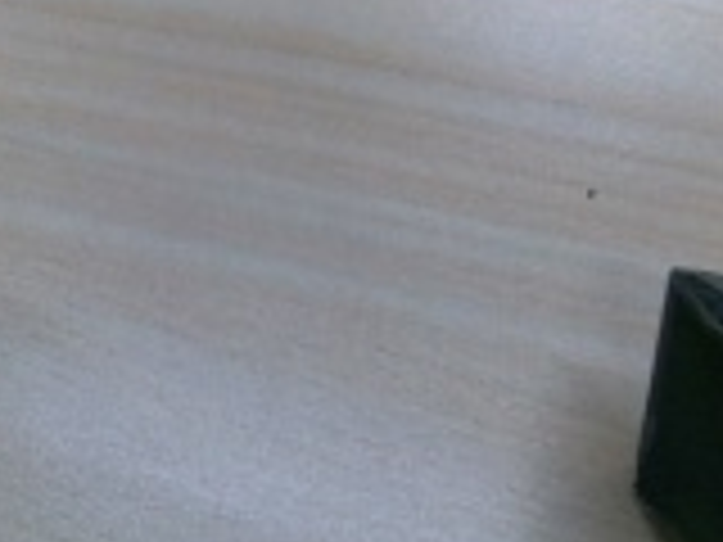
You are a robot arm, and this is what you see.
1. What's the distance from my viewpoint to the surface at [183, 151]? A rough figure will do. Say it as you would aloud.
One hundred fifty-seven millimetres
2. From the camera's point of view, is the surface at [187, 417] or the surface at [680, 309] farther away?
The surface at [187, 417]
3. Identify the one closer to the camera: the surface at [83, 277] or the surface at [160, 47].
The surface at [83, 277]
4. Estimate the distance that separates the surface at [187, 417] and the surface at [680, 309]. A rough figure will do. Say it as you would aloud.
Sixty-six millimetres
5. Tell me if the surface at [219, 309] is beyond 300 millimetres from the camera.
No
